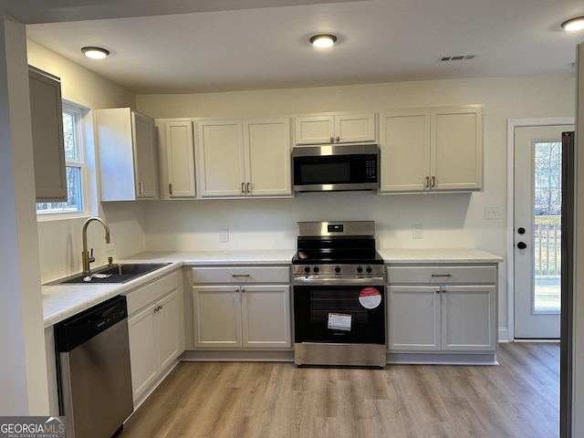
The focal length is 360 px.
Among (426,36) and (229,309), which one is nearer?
(426,36)

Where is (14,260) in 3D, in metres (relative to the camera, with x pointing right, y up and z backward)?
(-1.12, -0.17, -1.44)

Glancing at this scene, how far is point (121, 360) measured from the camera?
7.07 ft

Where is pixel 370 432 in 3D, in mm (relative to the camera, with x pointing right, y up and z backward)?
(466, -1272, -2145)

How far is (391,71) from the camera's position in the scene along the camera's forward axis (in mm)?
3094

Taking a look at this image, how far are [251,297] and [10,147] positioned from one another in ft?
6.72

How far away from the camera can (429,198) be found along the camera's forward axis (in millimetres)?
3430

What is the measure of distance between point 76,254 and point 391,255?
247 centimetres

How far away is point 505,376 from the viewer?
2.76 meters

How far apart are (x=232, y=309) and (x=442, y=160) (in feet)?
7.29

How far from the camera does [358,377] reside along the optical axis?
281 centimetres

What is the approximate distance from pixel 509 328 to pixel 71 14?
4018 mm

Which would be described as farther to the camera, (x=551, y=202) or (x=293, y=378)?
(x=551, y=202)

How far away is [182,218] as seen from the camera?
3.67 metres

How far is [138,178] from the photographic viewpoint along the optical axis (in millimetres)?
2977

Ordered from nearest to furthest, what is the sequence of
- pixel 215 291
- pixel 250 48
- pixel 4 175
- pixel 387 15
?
1. pixel 4 175
2. pixel 387 15
3. pixel 250 48
4. pixel 215 291

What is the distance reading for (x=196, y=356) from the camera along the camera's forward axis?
320 centimetres

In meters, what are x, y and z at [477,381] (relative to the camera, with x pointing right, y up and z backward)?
(1.40, -1.23, -2.70)

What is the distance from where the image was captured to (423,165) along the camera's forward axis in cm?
312

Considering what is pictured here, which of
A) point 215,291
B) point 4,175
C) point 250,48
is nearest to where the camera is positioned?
point 4,175

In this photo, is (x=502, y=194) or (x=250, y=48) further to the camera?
(x=502, y=194)

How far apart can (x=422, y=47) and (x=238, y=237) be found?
2.30 metres

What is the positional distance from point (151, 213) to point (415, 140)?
2.66 m
